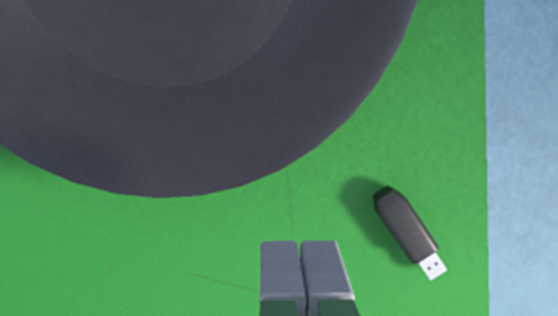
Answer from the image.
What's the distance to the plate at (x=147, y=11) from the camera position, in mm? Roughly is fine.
~178 mm

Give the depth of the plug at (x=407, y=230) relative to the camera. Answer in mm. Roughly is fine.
~199 mm

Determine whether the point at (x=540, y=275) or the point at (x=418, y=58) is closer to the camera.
the point at (x=418, y=58)

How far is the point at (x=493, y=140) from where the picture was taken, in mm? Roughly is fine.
~207 mm

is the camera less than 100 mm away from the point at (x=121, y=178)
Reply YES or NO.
NO

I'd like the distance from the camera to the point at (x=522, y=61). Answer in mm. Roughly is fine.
~199 mm

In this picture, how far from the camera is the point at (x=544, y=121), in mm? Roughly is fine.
~207 mm

